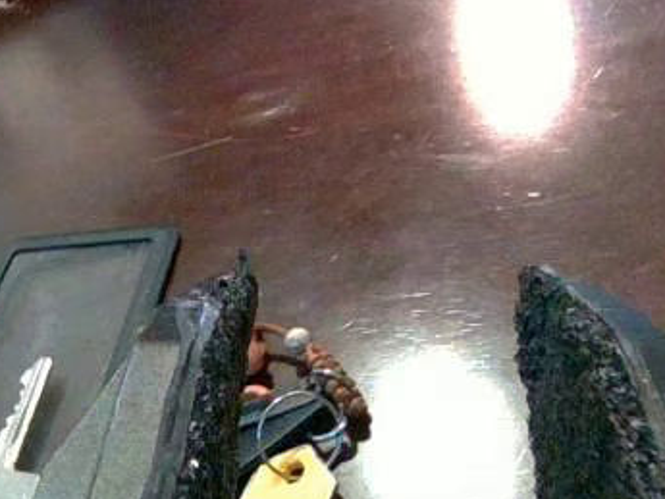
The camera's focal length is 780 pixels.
Prompt: What is the depth value of the spot at 328,174 in inches?
Response: 9.5 in

Prompt: checking depth order, the spot at 212,463 or the spot at 386,85 nearer the camera?
Response: The spot at 212,463

Prompt: For the spot at 168,451 and the spot at 266,199, which is farther from the camera?
Response: The spot at 266,199

Prompt: I'm trying to tell which is farther from the camera, the spot at 176,357 or the spot at 654,70.
Response: The spot at 654,70

